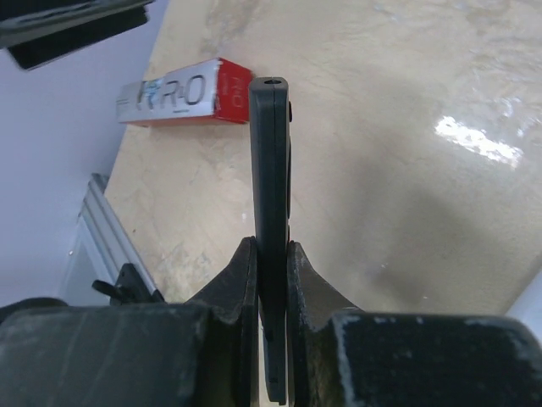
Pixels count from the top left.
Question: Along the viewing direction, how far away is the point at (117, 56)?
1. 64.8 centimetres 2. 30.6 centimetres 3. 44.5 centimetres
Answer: 3

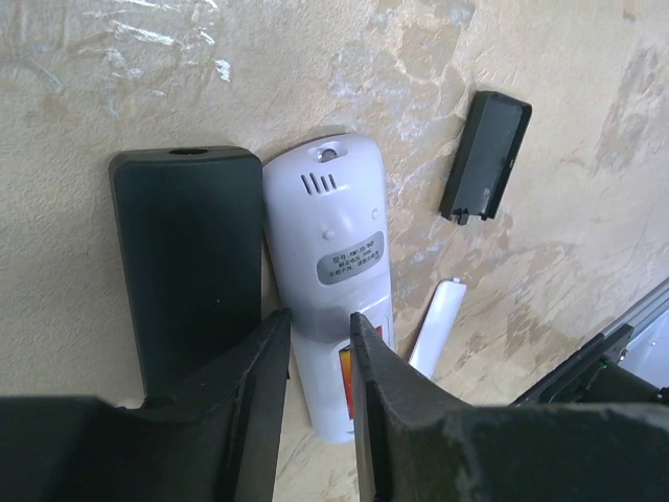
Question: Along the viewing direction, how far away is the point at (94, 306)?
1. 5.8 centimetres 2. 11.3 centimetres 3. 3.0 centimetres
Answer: 2

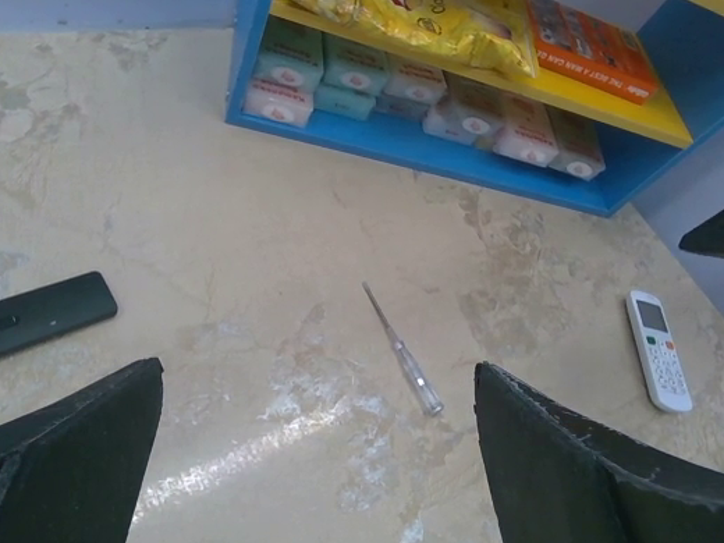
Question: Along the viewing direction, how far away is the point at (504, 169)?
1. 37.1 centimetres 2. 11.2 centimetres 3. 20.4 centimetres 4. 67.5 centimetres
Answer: 4

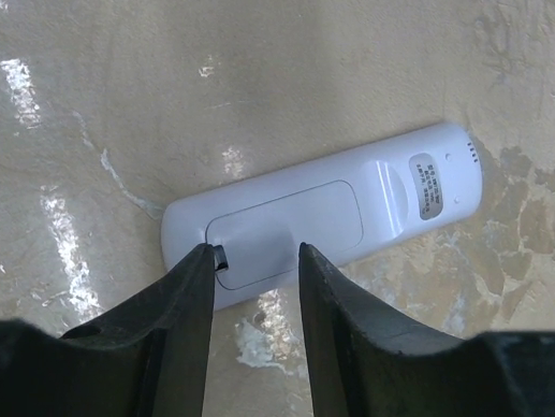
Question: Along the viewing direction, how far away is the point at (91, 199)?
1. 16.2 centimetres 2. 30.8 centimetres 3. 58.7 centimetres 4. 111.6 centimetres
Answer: 1

